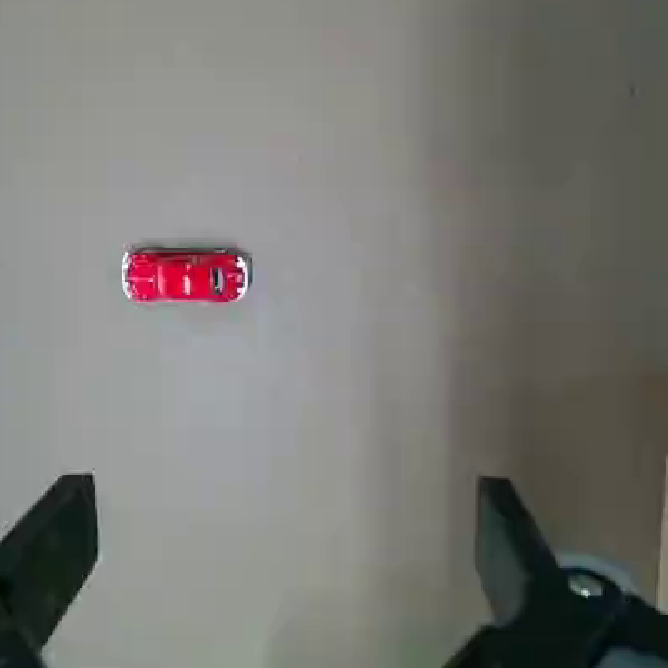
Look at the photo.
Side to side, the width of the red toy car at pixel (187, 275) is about 4.8 cm.
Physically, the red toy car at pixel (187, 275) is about 12.0 cm in length.
